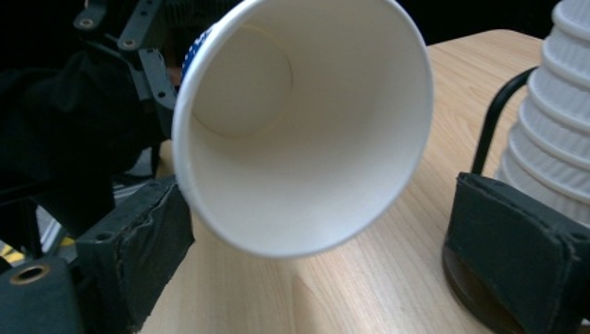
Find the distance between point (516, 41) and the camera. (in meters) ~0.478 m
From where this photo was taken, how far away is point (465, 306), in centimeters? ~19.0 cm
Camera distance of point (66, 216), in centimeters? ~41.5 cm
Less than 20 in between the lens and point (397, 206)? yes
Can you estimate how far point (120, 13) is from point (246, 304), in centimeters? ~19.7 cm
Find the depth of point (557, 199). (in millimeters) ~127 mm
